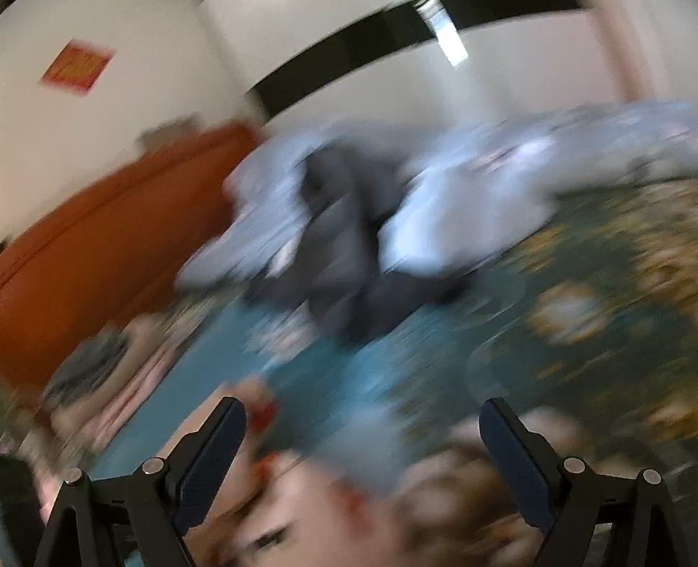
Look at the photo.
quick check: the spot at (135,242) or the spot at (518,148) closer to cam? spot at (518,148)
Less than 90 cm from the camera: is that where the spot at (436,87) is? Reply YES or NO. NO
how far away is the spot at (485,517) from the camera in this shot
(in cm) 13.2
Give me the depth of the spot at (264,82). (in cm) 168.6
Find the depth of the spot at (455,135). (in cm) 106.7
Find the depth of the spot at (314,50). (in cm) 145.8
I want to know how far the spot at (314,50) is from the spot at (455,135). (in cm) 108.1
